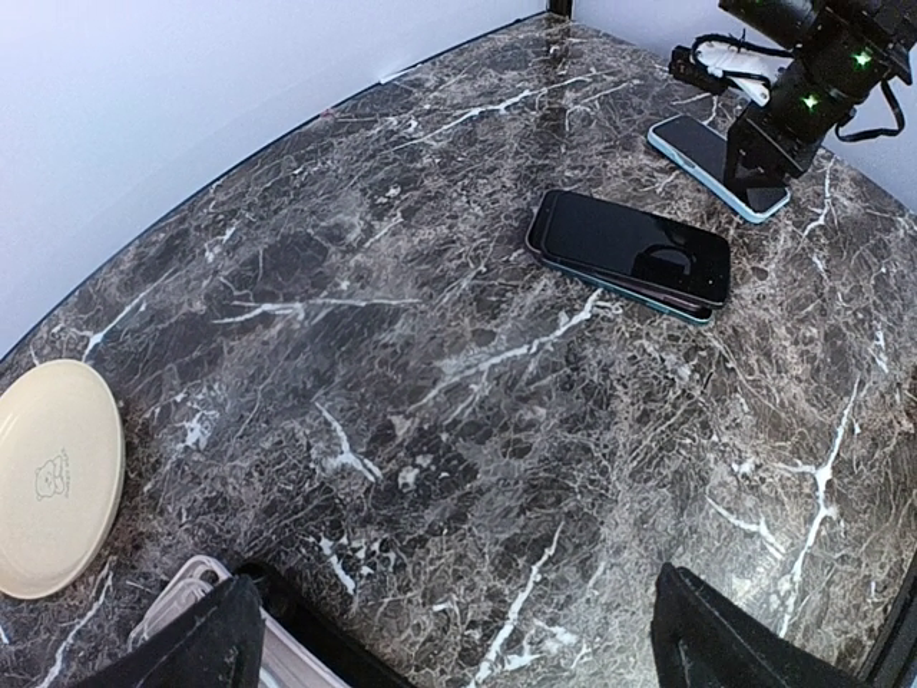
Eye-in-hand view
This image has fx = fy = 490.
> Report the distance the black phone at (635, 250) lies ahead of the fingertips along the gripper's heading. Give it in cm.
About 27.8 centimetres along the axis.
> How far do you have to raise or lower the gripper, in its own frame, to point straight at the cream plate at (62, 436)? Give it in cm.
In the tool frame, the vertical correction needed to align with the cream plate at (62, 436) is 10.9 centimetres down.
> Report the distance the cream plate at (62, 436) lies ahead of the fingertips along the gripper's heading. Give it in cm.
About 19.4 centimetres along the axis.
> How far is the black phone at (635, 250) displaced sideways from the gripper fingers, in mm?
Roughly 135 millimetres to the right for the black phone at (635, 250).
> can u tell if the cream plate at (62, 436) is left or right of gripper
Left.
